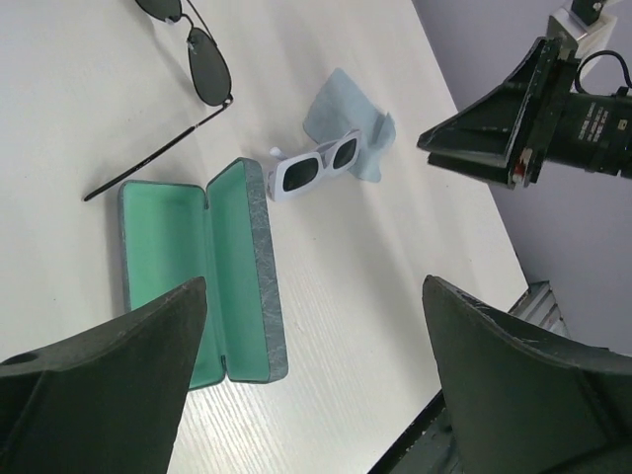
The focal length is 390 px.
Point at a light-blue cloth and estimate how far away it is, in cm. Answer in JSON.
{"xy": [341, 108], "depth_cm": 48.8}
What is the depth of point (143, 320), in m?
0.099
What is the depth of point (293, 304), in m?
0.370
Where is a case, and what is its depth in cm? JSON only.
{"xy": [185, 232], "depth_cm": 32.0}
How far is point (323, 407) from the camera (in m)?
0.363
